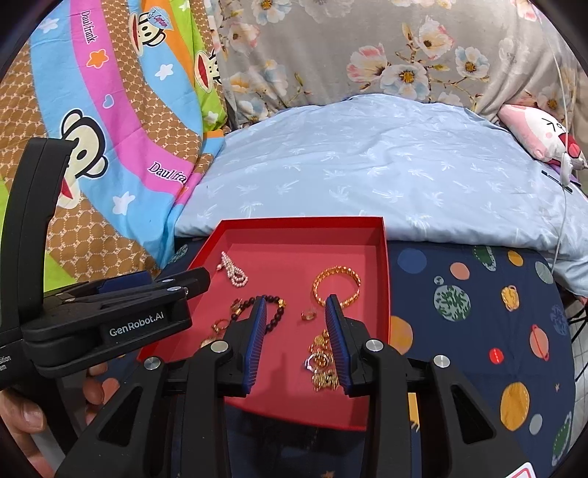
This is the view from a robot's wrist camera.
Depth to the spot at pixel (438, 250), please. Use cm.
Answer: Looks like 27.7 centimetres.
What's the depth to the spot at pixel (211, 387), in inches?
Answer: About 2.2 inches from the camera.
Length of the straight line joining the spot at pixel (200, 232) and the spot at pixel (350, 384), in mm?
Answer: Around 372 millimetres.
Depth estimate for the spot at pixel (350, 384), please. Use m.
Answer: Depth: 0.064 metres.
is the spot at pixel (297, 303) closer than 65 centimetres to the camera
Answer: Yes
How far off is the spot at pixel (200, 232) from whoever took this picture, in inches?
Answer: I'd estimate 14.9 inches.
